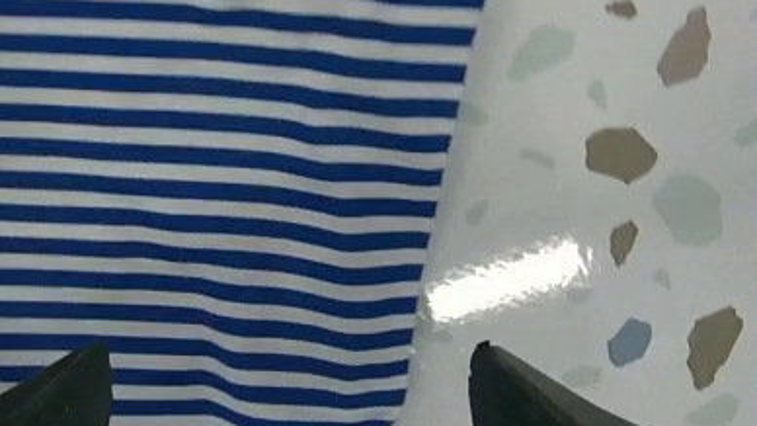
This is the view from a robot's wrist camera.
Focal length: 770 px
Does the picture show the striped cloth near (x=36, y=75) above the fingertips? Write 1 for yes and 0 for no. 1
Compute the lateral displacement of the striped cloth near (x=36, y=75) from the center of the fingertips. left 7 cm
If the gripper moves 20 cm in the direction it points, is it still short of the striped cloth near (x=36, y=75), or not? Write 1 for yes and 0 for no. 0
